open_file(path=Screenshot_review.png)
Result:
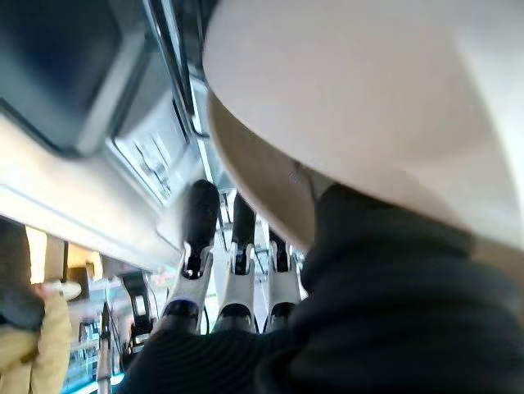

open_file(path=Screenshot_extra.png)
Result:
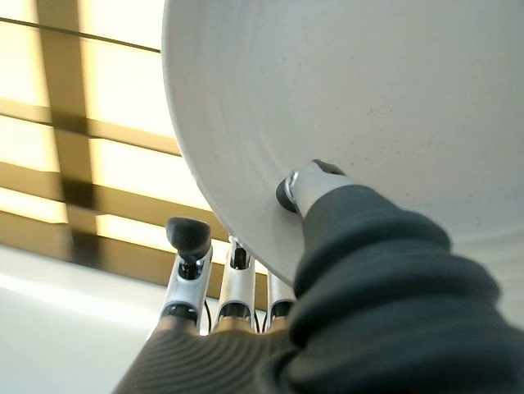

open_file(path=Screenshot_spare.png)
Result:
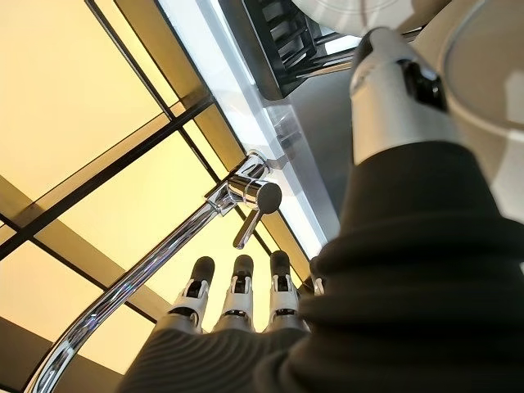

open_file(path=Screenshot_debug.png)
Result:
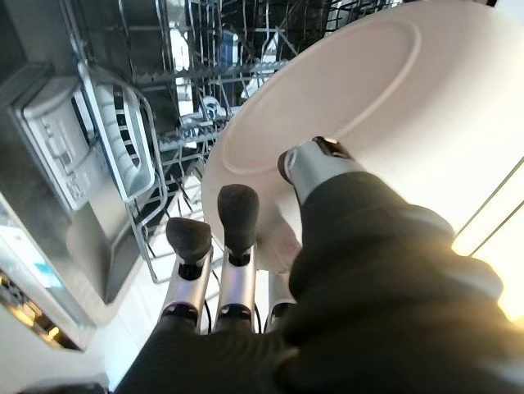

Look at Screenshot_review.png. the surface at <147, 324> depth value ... 1.9 m
